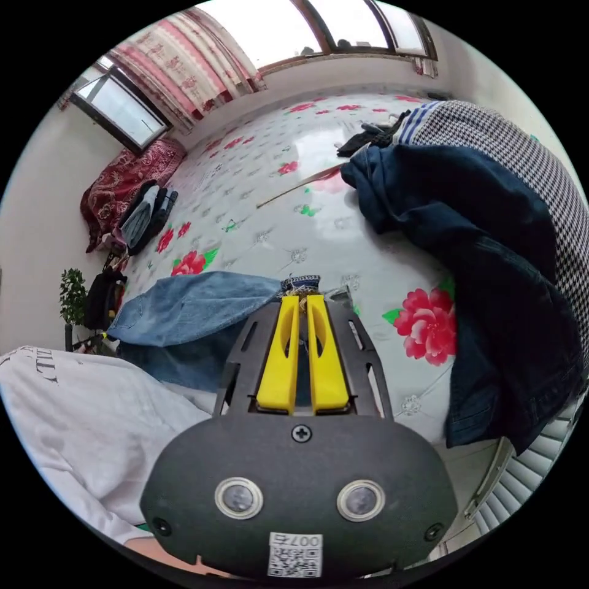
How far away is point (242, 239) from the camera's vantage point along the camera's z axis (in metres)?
0.45

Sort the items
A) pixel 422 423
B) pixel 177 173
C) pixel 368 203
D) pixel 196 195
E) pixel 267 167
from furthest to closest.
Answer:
pixel 177 173 > pixel 196 195 > pixel 267 167 > pixel 368 203 > pixel 422 423

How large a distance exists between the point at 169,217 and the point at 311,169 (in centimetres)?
83.7

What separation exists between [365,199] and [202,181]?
0.93 m

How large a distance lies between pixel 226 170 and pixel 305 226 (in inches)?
26.06

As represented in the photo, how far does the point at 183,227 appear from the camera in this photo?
63.0 centimetres

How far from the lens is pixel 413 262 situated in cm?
28.0

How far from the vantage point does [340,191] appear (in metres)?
0.39

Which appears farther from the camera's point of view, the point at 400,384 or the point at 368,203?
the point at 368,203

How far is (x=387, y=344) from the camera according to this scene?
0.847 feet

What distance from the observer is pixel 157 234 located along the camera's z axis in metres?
0.76

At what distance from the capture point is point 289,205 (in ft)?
1.42

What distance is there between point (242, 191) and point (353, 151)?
0.41 metres

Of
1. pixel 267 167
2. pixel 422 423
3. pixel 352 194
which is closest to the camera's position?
pixel 422 423

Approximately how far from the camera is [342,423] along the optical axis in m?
0.05

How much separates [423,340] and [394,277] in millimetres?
124

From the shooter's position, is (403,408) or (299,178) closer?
(403,408)

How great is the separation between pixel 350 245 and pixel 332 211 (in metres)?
0.11

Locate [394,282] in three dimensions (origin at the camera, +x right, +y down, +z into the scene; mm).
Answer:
(183, -34, 283)

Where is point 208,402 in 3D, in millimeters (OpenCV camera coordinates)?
(-208, 245, 342)

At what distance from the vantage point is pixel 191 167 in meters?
0.98

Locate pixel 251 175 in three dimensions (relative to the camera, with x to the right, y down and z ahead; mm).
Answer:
(-170, -493, 563)
